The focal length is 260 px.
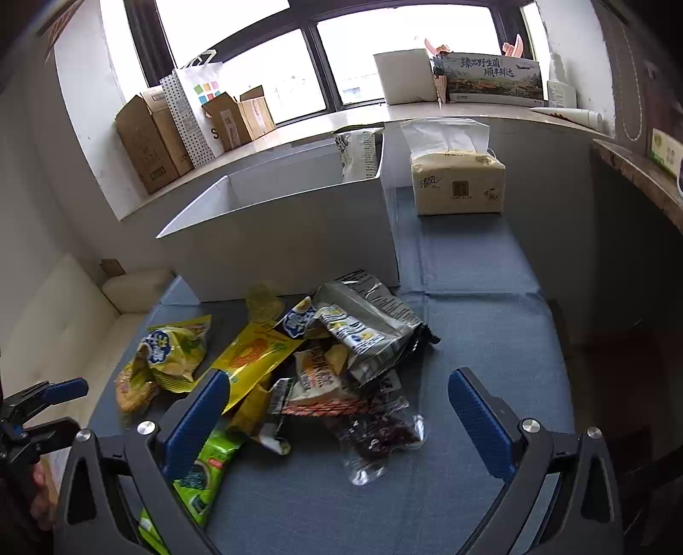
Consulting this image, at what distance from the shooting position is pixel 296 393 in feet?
0.598

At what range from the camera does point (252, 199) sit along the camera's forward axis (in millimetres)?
441

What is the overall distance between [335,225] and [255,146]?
1.714ft

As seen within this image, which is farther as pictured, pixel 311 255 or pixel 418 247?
pixel 418 247

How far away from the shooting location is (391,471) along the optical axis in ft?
0.486

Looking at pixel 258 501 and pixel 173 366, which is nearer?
pixel 258 501

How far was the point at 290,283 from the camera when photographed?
0.294 meters

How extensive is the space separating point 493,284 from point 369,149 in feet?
0.737

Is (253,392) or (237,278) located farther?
(237,278)

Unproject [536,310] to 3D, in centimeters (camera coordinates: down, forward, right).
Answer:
(1.4, 19.8, 19.1)

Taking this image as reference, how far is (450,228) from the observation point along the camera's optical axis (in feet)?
1.057

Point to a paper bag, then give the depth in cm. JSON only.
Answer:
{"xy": [192, 111], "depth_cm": 61.8}

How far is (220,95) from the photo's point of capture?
605 millimetres

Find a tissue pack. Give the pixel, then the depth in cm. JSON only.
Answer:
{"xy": [456, 179], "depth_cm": 30.2}

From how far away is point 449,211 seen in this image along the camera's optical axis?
13.42 inches

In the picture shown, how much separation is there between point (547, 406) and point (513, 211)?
0.424 meters

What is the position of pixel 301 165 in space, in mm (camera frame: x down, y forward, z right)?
(-210, 382, -57)

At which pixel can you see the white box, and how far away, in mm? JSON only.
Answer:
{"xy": [295, 238], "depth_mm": 248}

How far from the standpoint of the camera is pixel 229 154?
65.9cm

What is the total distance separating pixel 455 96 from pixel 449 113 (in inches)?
10.34

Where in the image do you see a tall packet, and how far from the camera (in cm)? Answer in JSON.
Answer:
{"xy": [358, 147], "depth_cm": 30.5}
